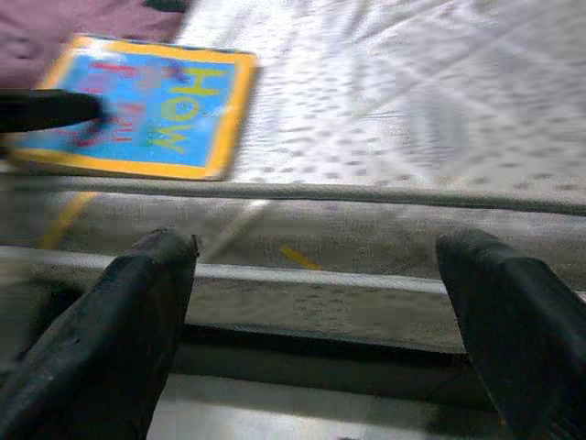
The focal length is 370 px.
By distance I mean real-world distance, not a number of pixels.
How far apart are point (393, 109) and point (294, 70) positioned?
120 millimetres

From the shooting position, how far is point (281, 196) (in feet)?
0.94

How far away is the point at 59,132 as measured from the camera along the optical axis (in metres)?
0.32

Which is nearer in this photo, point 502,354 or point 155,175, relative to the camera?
point 502,354

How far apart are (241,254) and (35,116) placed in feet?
0.60

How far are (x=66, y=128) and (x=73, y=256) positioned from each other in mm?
115

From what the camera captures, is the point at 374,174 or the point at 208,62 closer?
the point at 374,174

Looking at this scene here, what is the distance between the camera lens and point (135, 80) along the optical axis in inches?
14.46

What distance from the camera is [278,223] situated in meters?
0.29

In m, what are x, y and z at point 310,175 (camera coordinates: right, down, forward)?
(0.016, -0.032, 0.296)

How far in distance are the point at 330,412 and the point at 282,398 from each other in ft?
0.25

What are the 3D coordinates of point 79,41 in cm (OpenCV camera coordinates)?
(-21.9, -18.1, 39.0)

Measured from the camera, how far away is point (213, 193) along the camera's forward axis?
0.29 metres

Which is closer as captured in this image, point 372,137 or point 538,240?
point 538,240

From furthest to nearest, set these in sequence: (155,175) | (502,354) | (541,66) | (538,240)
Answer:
1. (541,66)
2. (155,175)
3. (538,240)
4. (502,354)

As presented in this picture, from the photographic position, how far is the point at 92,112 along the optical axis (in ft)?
1.04

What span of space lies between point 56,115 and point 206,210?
135mm

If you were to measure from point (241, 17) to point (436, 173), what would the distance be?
0.35m

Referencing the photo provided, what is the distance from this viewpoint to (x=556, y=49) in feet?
1.21

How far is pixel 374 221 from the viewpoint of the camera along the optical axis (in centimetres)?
27.4

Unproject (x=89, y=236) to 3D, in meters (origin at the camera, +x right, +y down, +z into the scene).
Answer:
(-0.175, 0.017, 0.327)

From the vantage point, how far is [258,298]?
35.1 centimetres

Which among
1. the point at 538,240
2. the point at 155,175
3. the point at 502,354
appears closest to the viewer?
the point at 502,354
